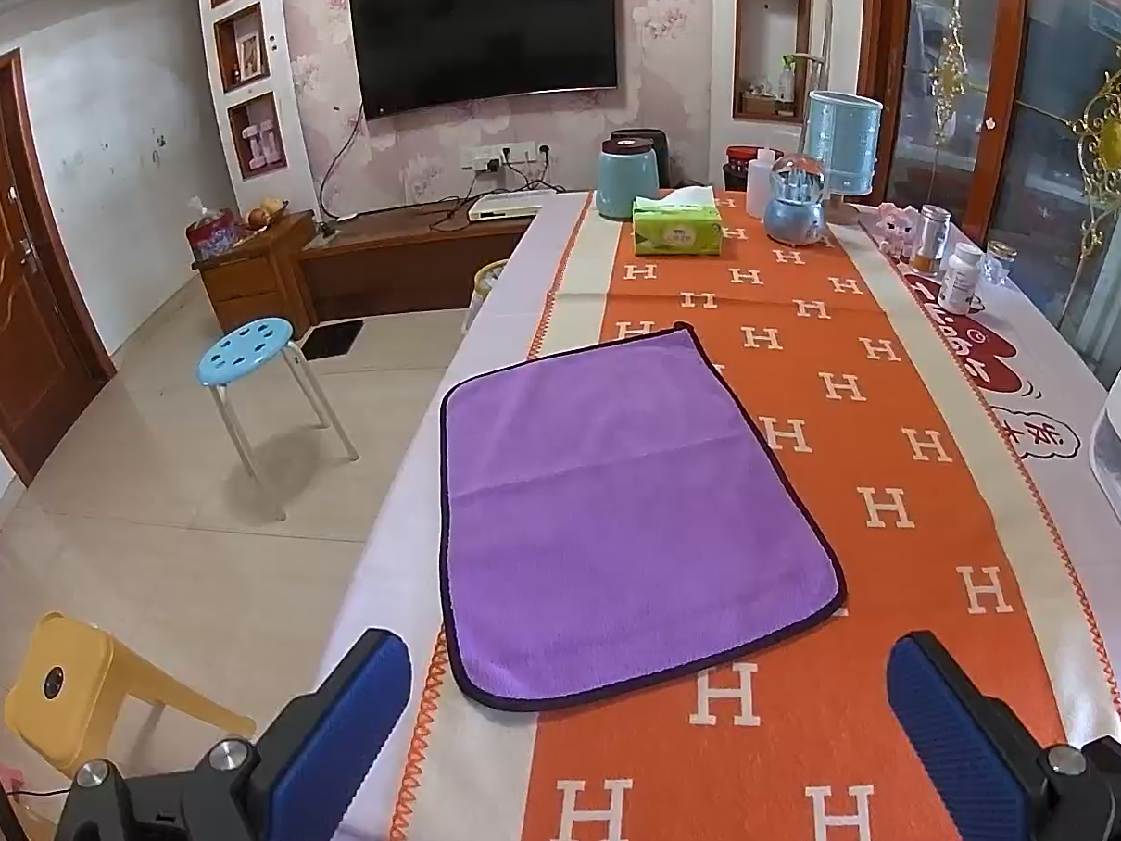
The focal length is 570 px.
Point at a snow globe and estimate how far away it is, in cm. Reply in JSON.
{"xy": [797, 204], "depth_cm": 82.7}
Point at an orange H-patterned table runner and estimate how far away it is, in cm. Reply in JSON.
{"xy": [887, 514], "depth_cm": 45.4}
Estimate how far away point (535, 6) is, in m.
1.603
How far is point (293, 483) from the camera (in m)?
1.532
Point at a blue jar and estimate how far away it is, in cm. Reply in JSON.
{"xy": [628, 182], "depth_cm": 88.6}
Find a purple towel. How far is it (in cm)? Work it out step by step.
Position in the image: (619, 523)
Edge pixels: (439, 565), (782, 469)
Span in the image = sqrt((782 - 439)^2 + (565 - 469)^2) = 356 px
True span: about 29.5 cm
Depth = focal length * true span / span in the image = 570 * 29.5 / 356 = 47.2 cm
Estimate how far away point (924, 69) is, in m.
1.137
